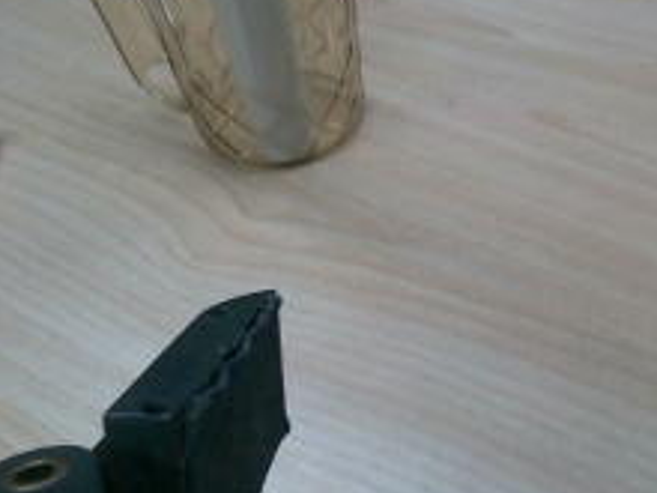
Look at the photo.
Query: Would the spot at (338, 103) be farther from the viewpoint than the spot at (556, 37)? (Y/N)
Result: N
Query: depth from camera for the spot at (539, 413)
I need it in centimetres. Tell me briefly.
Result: Maybe 18.2cm.
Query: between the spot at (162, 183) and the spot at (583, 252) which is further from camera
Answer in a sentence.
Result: I think the spot at (162, 183).
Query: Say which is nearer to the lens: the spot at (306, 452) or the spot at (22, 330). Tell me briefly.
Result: Closer: the spot at (306, 452)
